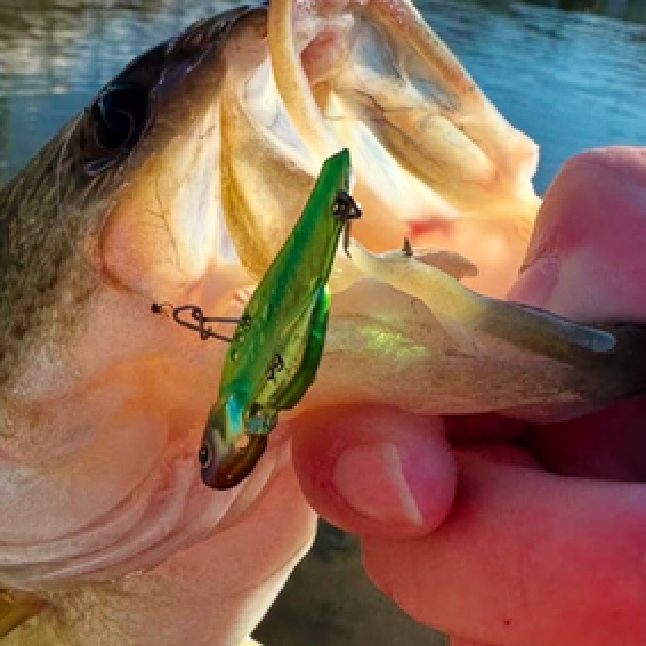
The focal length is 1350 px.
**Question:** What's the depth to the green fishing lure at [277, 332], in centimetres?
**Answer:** I'd say 19.0 centimetres.

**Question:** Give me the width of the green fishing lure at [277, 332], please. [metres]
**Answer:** roughly 0.012 metres

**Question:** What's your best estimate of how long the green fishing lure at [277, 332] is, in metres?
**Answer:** 0.050 metres.

